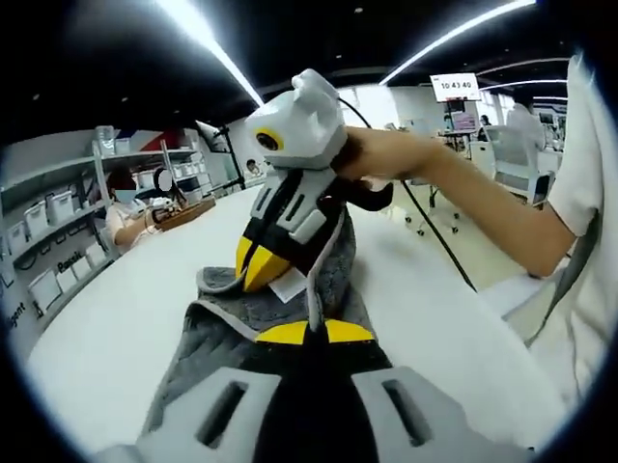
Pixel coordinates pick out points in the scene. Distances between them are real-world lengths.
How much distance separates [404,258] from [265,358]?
179 mm

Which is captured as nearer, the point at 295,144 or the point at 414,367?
the point at 414,367

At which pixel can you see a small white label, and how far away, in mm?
(287, 286), 174 mm

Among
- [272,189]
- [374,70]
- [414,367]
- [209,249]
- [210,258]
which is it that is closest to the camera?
[414,367]

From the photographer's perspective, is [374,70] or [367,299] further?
[374,70]

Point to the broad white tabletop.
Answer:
(115, 323)

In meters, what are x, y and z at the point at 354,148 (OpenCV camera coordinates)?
(0.041, -0.082, 0.186)

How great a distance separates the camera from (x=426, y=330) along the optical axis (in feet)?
0.375

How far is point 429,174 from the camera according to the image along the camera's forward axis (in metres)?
0.174

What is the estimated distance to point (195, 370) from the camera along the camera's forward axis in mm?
111

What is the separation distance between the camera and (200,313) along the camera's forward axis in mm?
158

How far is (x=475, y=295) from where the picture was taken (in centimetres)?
12.1

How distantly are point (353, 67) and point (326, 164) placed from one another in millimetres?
5080

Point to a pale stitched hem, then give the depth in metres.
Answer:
(227, 319), 0.134 metres

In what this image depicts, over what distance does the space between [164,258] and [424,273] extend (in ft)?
1.889

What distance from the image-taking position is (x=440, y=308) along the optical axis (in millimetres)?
127

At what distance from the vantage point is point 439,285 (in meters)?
0.148

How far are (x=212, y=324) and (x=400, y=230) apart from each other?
0.254 meters

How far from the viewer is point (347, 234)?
0.185 meters

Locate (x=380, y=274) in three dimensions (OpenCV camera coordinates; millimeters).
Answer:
(67, 43, 191)
